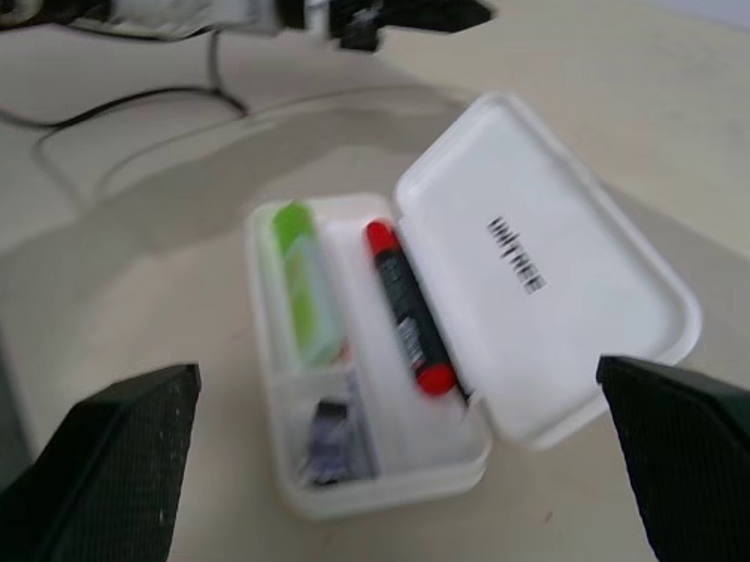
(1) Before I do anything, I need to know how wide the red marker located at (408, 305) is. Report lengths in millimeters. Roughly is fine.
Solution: 17 mm
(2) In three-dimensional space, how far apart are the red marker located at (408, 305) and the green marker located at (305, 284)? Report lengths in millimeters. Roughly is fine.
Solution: 49 mm
